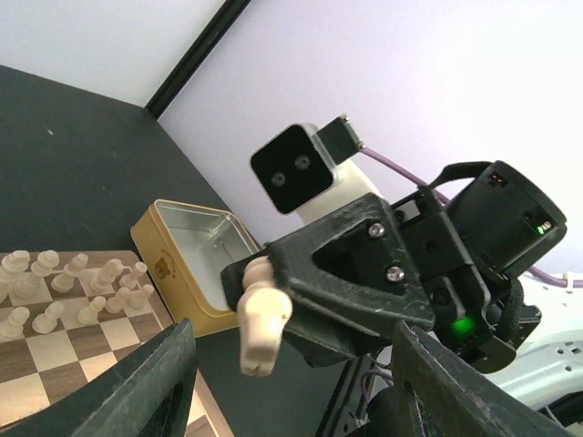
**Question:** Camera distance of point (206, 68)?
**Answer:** I'd estimate 32.5 in.

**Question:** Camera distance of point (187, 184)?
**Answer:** I'd estimate 27.8 in.

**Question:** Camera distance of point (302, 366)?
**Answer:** I'd estimate 22.0 in.

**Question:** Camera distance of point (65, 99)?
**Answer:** I'd estimate 23.4 in.

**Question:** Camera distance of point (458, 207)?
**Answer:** I'd estimate 9.0 in.

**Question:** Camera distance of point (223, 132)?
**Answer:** I'd estimate 32.3 in.

